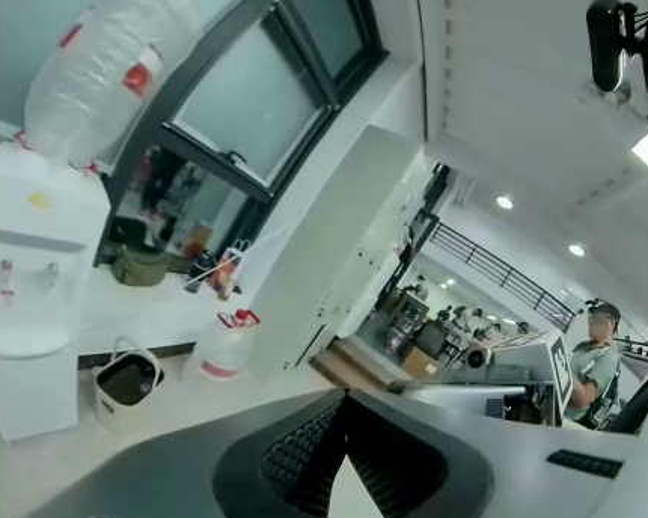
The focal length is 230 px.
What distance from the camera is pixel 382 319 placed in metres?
3.37

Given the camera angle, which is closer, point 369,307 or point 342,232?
point 342,232

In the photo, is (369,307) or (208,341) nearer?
(208,341)

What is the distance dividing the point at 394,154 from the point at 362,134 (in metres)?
0.28

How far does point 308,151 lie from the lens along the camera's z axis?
1.53m

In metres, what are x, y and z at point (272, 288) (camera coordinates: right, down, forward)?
(-0.339, 0.189, 1.460)

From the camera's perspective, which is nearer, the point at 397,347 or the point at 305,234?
the point at 305,234

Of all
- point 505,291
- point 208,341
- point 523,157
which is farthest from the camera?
point 505,291

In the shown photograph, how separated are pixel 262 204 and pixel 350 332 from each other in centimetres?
158.7

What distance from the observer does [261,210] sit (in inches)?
62.82

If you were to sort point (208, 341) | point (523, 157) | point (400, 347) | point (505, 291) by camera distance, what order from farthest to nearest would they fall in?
1. point (505, 291)
2. point (400, 347)
3. point (523, 157)
4. point (208, 341)

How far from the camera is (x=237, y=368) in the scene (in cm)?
102.2

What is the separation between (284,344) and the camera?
53.81 inches

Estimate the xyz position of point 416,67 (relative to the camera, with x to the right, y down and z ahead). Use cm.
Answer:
(71.3, -157.5, 146.2)

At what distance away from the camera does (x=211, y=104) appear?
3.144ft

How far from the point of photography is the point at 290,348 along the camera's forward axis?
135.1cm

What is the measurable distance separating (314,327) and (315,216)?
2.388ft

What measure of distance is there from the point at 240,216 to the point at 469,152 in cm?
259.4

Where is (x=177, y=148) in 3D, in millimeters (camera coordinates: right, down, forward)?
(-679, -515, 916)

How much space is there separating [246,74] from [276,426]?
1.43 metres

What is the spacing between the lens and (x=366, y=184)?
53.23 inches

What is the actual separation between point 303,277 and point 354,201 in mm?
565

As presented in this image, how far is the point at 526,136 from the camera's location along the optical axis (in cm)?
153.9
